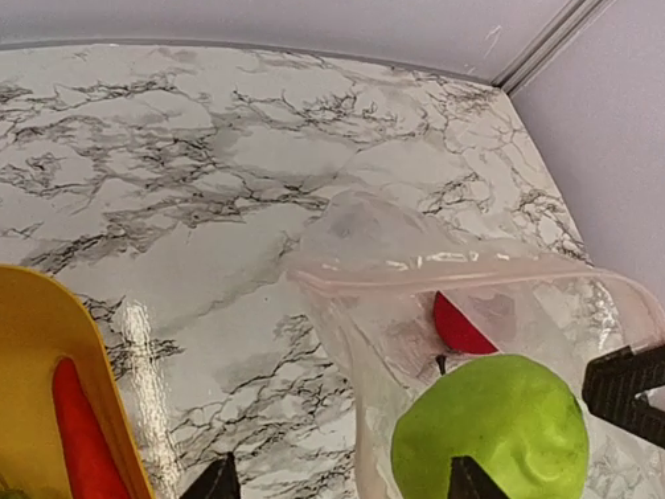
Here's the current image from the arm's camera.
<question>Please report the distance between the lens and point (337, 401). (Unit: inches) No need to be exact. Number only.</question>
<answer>13</answer>
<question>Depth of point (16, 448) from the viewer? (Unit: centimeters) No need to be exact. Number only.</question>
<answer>22</answer>
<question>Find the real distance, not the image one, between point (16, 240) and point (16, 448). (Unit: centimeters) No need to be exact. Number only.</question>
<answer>15</answer>
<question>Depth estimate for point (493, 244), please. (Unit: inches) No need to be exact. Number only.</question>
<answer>19</answer>
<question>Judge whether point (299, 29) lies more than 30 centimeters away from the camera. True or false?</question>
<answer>True.</answer>
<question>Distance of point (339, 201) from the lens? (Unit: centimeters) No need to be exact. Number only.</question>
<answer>42</answer>
